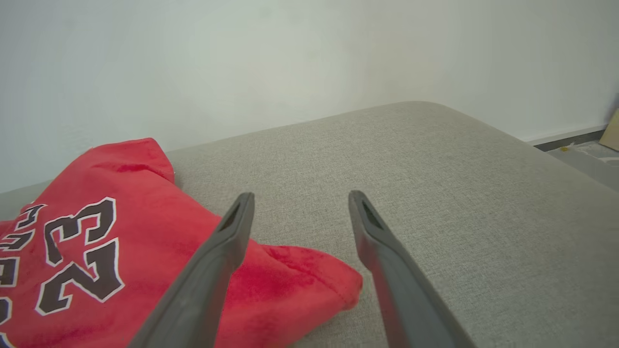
The surface at (499, 154) is how far from the camera?

267 mm

Going by depth from the camera, is the surface at (343, 247) the nearer one relative to the surface at (66, 134)?

yes

What's the distance to the surface at (342, 20) from the camera position?

497 mm

